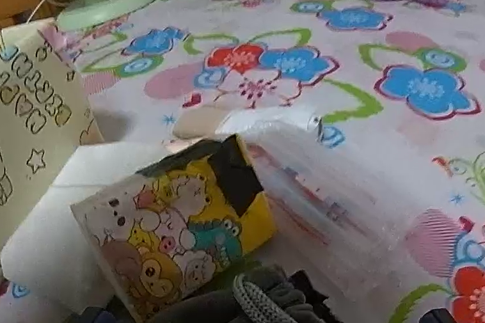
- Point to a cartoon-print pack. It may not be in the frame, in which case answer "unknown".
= 179,226
